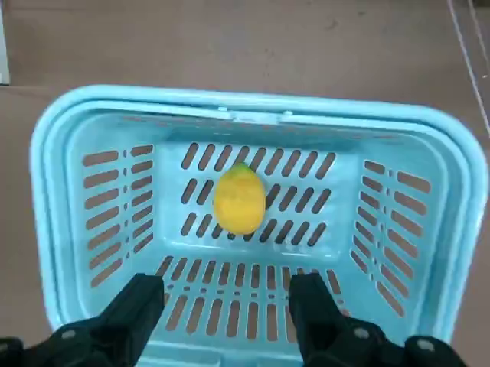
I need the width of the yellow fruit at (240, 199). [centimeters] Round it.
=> The yellow fruit at (240, 199): about 6 cm.
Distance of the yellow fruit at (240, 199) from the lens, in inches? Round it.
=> The depth is 13 in.
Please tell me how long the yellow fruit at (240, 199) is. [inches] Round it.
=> My estimate is 3 in.
